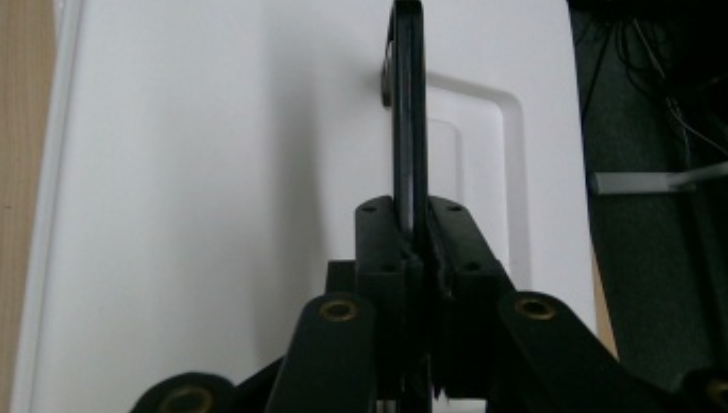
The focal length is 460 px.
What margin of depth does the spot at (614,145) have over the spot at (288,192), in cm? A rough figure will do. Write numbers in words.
One hundred twenty-two centimetres
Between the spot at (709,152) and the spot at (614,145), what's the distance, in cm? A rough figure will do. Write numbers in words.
Fifty centimetres
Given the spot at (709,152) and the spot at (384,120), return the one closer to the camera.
The spot at (384,120)
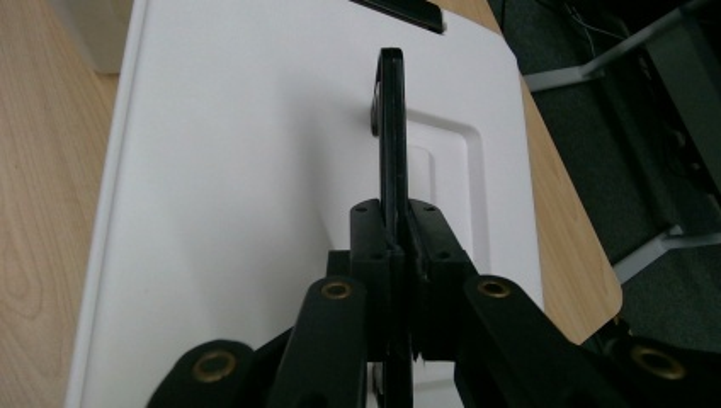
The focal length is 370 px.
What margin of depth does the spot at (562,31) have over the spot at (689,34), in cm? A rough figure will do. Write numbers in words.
Thirty-one centimetres
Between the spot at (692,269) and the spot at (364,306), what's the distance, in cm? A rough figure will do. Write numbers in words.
One hundred ninety-nine centimetres
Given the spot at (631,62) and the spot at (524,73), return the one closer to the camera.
The spot at (524,73)
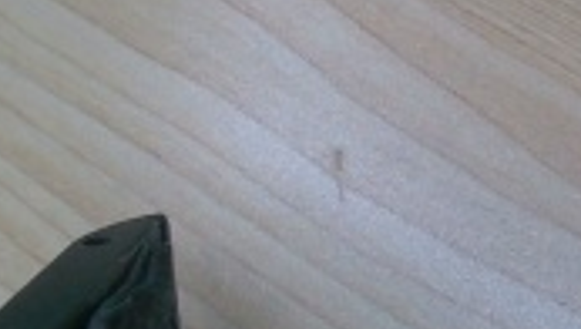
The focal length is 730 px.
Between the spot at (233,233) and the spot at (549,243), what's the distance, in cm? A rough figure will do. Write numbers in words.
Five centimetres
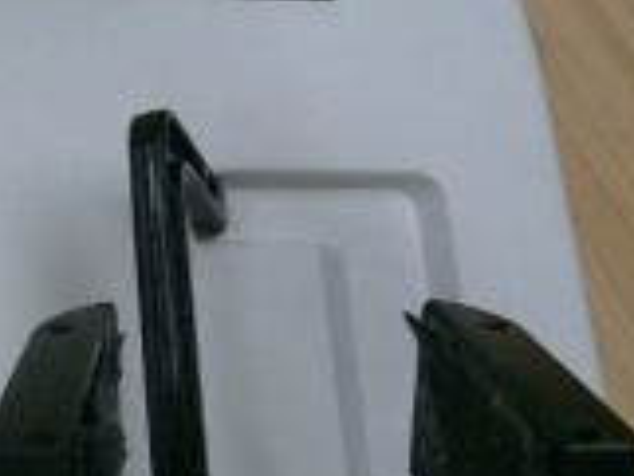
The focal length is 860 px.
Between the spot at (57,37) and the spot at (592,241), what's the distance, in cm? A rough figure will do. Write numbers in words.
Fifteen centimetres
